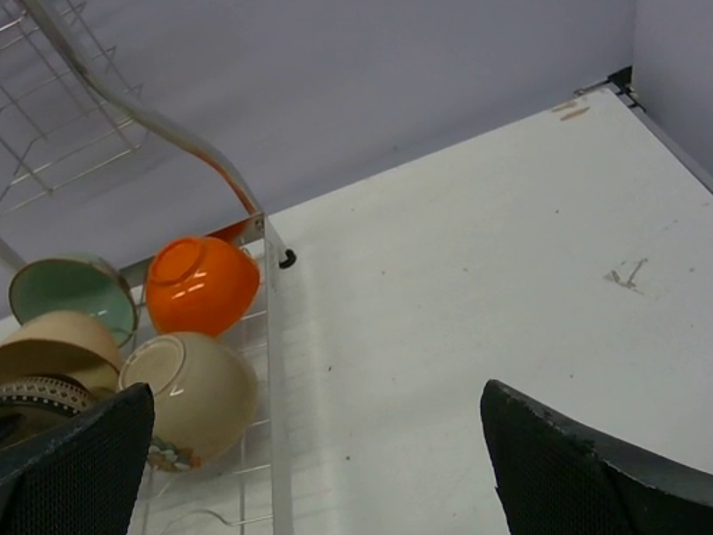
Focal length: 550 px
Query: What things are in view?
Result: Bowls, wire rack, white surface, gripper fingers
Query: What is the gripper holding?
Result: Nothing, it looks empty
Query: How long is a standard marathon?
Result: A standard marathon is about 42.2 kilometres long.
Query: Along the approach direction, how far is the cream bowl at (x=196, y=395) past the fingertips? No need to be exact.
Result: Roughly 5 inches.
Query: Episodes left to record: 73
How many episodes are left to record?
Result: There are 73 episodes left to record.
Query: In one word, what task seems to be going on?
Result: Tidying
